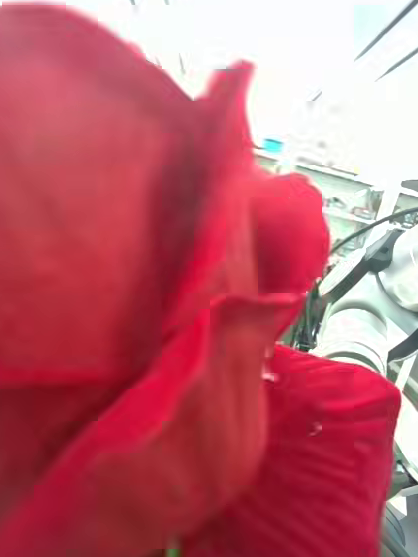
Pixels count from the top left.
Operator: Find the distance between the point at (377, 98) and the camera. Round it.
Robot: 428cm
Operator: At what distance from the camera does the point at (417, 384) appear? Round it.
Robot: 310cm
Operator: The point at (335, 28): more than 200cm from the lens or not?
Robot: yes
Operator: In this image, which is closer: the point at (324, 134) or the point at (362, 23)?
Robot: the point at (362, 23)
Operator: Find the depth of the point at (415, 98). Round it.
Robot: 406cm
Operator: What is the depth value of the point at (365, 102)? Round it.
Robot: 444cm
Operator: Distance of the point at (324, 134) relative to the point at (417, 384)? Round it.
Robot: 304cm
